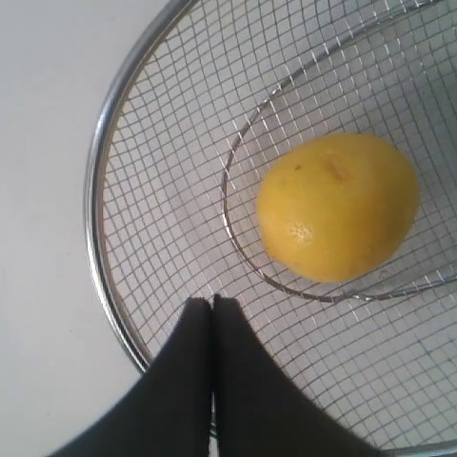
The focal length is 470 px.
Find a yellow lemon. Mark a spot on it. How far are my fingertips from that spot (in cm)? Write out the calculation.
Where the fingertips would meet: at (211, 332), depth ≈ 12.0 cm
Yellow lemon: at (338, 200), depth ≈ 16.4 cm
Forward = object depth - fingertip depth = 16.4 - 12.0 = 4.4 cm
Right of the fingertips ≈ 4.5 cm
Down from the fingertips ≈ -3.4 cm
Straight-line distance = sqrt(forward^2 + right^2 + down^2) = sqrt(4.4^2 + 4.5^2 + (-3.4)^2) = 7.2 cm
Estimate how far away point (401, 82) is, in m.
0.217
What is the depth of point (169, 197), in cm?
22.9
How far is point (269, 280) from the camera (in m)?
0.225
